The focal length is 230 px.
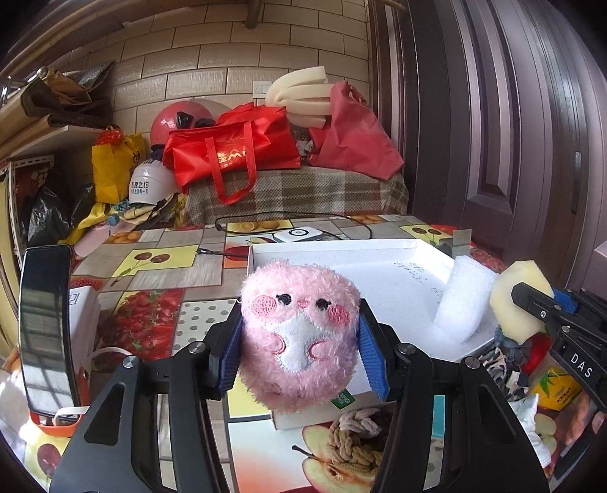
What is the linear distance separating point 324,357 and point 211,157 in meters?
0.631

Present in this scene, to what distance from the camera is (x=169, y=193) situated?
0.700m

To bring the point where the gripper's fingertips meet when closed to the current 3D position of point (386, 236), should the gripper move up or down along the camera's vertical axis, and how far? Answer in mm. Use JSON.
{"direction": "up", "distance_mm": 63}

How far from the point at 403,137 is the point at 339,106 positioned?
31.5cm

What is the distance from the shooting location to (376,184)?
706 mm

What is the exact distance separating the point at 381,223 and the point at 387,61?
0.748m

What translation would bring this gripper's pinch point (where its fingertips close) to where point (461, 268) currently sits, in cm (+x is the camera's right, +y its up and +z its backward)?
(16.3, 1.5, -6.5)

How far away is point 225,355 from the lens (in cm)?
7.4

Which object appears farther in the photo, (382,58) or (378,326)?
(382,58)

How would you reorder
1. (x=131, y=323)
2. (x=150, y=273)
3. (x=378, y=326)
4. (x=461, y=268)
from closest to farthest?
(x=378, y=326) < (x=461, y=268) < (x=131, y=323) < (x=150, y=273)

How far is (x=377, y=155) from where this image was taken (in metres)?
0.668

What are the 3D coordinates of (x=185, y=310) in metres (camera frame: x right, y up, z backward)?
(-0.142, -0.077, -0.257)

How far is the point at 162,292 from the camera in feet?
0.932

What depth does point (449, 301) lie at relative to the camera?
0.212 m

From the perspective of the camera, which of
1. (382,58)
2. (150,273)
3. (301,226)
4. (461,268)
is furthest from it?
(382,58)

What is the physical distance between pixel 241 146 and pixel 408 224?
1.665 ft

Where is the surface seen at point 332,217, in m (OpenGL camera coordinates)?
(0.085, 0.085, -0.628)

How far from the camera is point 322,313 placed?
0.098 m

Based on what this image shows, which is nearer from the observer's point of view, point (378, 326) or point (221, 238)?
point (378, 326)

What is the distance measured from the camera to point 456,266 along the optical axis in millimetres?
204

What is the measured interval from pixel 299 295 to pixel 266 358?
1.25 inches

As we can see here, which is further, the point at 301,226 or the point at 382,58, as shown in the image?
the point at 382,58

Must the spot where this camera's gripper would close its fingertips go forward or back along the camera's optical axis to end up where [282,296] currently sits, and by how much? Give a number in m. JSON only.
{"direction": "back", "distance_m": 0.029}

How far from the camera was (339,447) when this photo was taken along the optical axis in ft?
0.348

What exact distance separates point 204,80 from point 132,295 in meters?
0.943

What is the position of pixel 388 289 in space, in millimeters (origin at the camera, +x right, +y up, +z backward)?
(123, -57, -310)

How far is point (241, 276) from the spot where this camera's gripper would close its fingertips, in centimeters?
23.0
